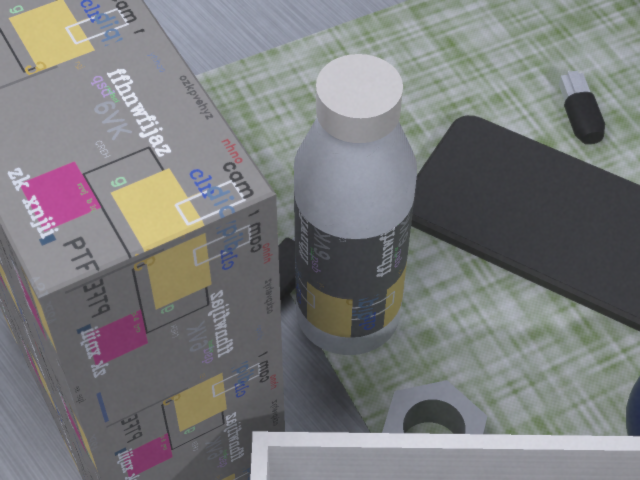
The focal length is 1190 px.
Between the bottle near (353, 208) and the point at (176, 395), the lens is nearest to the point at (176, 395).
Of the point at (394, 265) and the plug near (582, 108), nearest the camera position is the point at (394, 265).
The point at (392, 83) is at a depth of 0.411 m.
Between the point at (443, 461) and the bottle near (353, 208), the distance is 0.106 m.
